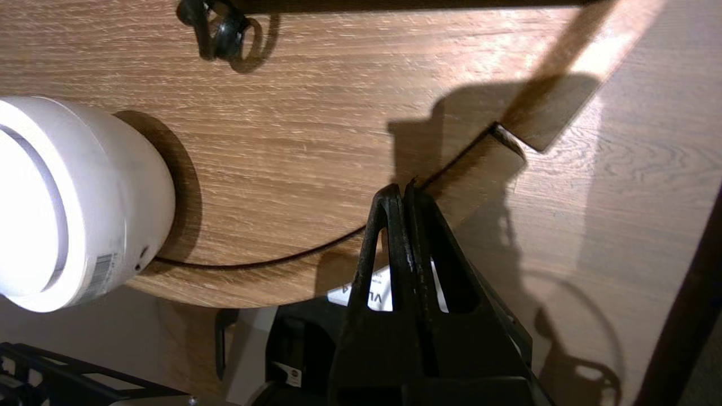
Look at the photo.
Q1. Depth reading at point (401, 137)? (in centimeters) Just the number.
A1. 13.4

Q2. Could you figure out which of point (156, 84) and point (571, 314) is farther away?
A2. point (571, 314)

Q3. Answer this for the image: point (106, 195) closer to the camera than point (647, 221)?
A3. Yes.

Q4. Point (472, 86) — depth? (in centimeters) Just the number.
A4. 12.2

